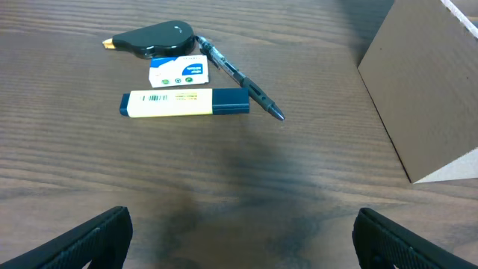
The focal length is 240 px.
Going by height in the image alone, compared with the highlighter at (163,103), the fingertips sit lower.
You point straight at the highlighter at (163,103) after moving 7 cm to the left and 0 cm up.
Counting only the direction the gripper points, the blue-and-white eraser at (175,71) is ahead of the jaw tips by 16 cm.
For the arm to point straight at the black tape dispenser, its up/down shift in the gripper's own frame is 5 cm up.
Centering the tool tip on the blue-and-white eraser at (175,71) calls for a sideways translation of 6 cm to the left.
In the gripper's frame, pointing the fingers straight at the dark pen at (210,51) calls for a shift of 3 cm to the left and 4 cm up.
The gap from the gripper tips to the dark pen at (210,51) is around 21 cm.
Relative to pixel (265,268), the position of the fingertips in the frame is higher.
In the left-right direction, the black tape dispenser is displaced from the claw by 8 cm to the left.
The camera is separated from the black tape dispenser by 25 cm.
